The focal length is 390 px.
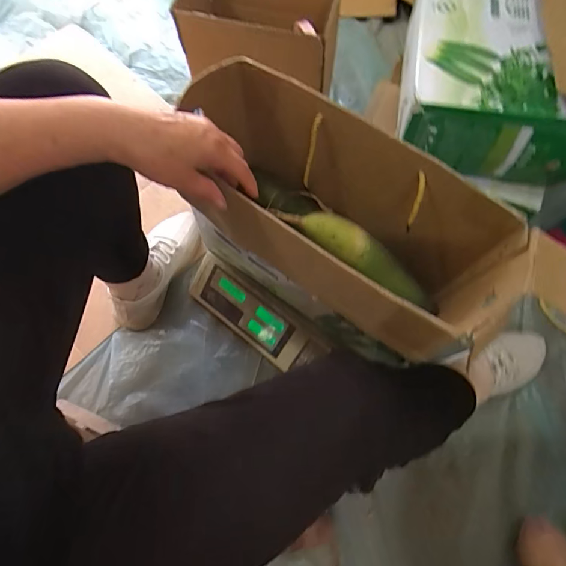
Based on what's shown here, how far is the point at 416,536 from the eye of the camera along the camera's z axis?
57.9 centimetres

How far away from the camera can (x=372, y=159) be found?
1.486 feet

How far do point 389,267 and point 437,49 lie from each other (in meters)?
0.340

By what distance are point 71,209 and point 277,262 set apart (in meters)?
0.341

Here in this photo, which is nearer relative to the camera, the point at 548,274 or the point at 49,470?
the point at 49,470

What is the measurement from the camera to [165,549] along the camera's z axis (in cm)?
31.2

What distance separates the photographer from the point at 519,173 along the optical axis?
1.947 feet

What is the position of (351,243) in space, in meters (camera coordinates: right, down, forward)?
(0.090, -0.052, 0.506)

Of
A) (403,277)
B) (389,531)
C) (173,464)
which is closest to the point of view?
(173,464)

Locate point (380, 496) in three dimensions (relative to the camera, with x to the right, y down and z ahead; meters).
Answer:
(0.151, 0.331, 0.599)

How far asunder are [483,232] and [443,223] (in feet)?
0.149

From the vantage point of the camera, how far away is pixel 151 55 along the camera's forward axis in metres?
0.941

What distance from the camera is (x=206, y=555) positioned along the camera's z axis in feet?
1.028

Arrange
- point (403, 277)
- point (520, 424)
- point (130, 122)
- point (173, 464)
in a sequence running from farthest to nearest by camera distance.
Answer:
1. point (520, 424)
2. point (403, 277)
3. point (173, 464)
4. point (130, 122)

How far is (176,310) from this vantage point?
2.329ft

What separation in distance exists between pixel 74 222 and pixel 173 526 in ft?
1.460

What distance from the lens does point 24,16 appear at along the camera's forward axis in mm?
996

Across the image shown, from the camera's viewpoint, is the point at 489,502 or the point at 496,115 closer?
the point at 496,115

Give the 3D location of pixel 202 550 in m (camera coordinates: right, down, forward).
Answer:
(-0.066, 0.217, 0.314)

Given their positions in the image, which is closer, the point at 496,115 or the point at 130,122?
the point at 130,122

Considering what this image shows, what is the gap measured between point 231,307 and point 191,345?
9.8cm

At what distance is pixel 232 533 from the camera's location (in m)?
0.319

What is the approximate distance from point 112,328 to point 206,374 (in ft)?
0.637
